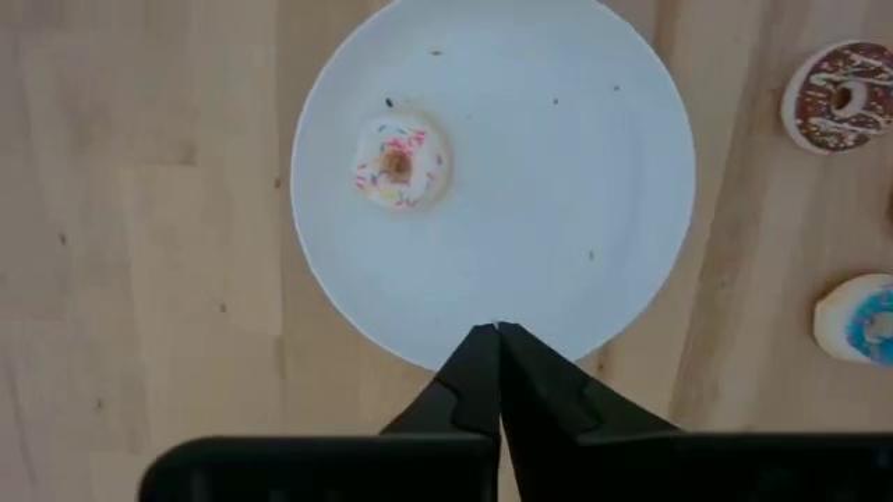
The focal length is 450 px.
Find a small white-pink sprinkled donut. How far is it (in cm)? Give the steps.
Location: (405, 159)
Edges: (392, 208), (415, 111)
Apparent size = √((415 - 392)² + (208 - 111)²) = 100 px
Physical size ≈ 4.9 cm
Distance from the camera = focal length · physical size / apparent size = 450 · 4.9 / 100 = 22.1 cm
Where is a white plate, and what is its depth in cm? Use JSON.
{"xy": [540, 250], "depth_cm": 24.5}
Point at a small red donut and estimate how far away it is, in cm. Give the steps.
Location: (839, 95)
Edges: (837, 43), (837, 151)
Apparent size = 151 - 43 = 108 px
Physical size ≈ 4.7 cm
Distance from the camera = focal length · physical size / apparent size = 450 · 4.7 / 108 = 19.6 cm
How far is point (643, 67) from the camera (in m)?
0.204
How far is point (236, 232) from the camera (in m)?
0.256
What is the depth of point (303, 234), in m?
0.231
